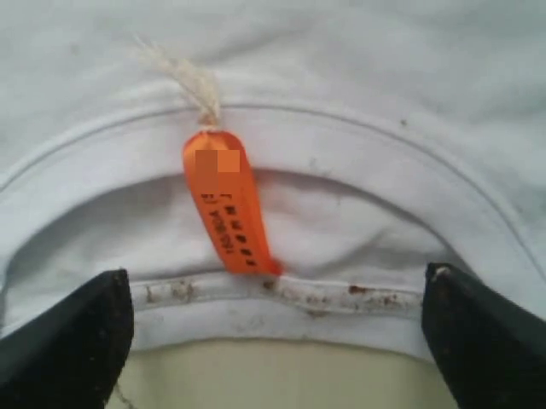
Which is further off, point 379,327 or point 48,354? Reply in plain English.
Answer: Point 379,327, I'd say.
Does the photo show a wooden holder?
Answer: no
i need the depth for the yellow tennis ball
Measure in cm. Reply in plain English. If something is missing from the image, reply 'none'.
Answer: none
Of the two, point 236,77 and point 488,397, which one is farther back? Reply in plain English.
Answer: Point 236,77 is farther.
